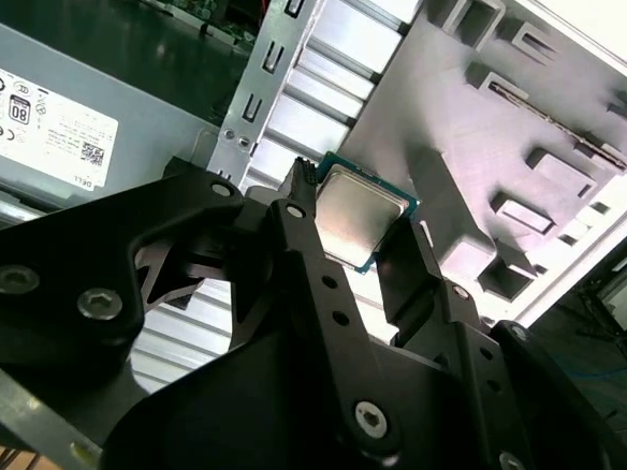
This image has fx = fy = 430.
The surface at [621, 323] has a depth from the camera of 1353 mm.
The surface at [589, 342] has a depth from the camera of 1612 mm.
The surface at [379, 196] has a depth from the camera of 147 mm.
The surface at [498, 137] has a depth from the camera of 345 mm.
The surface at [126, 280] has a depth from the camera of 73 mm.
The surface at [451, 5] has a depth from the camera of 271 mm.
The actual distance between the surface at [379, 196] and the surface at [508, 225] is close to 289 mm.
